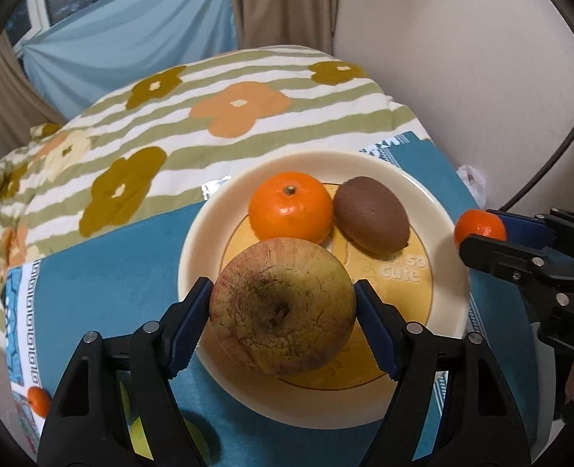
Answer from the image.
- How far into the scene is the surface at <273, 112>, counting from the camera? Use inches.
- Roughly 22.1 in.
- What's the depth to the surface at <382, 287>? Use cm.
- It's 15.5 cm away.
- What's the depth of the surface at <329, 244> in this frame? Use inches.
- 6.8 in.
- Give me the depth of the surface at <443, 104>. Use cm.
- It's about 55.7 cm away.
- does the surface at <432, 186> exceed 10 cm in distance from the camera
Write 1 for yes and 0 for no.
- 1
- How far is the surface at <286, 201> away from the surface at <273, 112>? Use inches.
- Approximately 20.6 in.
